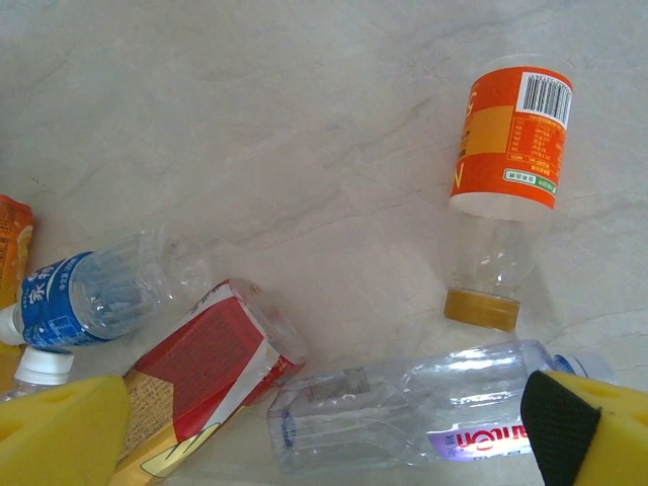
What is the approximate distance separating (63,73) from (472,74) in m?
0.378

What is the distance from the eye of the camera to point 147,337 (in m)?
0.298

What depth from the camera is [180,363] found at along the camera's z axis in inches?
8.71

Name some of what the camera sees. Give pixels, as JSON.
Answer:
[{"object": "clear bottle", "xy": [405, 410]}]

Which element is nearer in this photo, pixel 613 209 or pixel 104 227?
pixel 613 209

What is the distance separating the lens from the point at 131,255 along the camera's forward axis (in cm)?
24.3

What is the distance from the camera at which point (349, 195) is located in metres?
0.294

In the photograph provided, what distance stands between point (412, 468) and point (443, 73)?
278 mm

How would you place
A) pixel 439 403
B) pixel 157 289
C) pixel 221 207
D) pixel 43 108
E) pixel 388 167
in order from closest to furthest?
1. pixel 439 403
2. pixel 157 289
3. pixel 388 167
4. pixel 221 207
5. pixel 43 108

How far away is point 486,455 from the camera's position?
0.197 metres

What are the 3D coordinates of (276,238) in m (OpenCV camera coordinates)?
(-0.032, -0.004, 0.298)

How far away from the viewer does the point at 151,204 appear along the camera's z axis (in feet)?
1.077

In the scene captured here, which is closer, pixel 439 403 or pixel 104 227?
pixel 439 403

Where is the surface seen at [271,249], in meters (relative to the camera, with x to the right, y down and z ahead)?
(-0.035, 0.004, 0.297)

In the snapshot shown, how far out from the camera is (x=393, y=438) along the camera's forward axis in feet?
0.685

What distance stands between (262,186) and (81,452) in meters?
0.249

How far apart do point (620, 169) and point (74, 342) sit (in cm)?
37.8

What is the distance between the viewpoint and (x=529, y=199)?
0.704 feet
